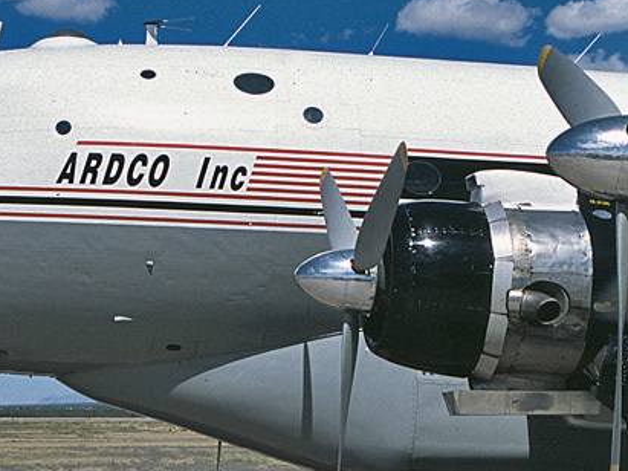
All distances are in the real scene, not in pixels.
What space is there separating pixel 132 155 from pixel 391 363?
309 centimetres

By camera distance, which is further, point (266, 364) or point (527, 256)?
point (266, 364)

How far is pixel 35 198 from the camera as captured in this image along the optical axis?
11.9 m

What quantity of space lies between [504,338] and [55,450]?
3784 centimetres

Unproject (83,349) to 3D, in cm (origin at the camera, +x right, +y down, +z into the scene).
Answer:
(-215, 107, 1232)

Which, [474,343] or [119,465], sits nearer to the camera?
[474,343]

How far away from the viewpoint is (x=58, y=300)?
12.0 metres

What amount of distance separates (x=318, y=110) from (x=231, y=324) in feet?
7.14

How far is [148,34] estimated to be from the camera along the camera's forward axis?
13.6 m

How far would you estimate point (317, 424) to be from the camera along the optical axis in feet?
39.4

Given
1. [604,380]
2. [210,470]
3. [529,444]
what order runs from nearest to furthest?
[604,380]
[529,444]
[210,470]

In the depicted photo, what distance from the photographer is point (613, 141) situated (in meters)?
8.73

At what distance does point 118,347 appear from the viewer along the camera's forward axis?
1228 cm

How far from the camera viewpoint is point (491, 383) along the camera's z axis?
34.1ft

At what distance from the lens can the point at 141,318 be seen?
12101 mm

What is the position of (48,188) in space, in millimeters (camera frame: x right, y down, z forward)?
(-2379, -413, 11912)

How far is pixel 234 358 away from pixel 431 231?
9.79ft

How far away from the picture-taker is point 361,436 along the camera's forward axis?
1187 cm

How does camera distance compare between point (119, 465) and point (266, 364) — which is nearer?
point (266, 364)

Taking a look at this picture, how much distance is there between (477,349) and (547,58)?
2.28 meters

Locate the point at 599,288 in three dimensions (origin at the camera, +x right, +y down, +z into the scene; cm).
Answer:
(221, 41, 1010)

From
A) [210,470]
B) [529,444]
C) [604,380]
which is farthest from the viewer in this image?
[210,470]

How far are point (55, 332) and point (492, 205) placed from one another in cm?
421
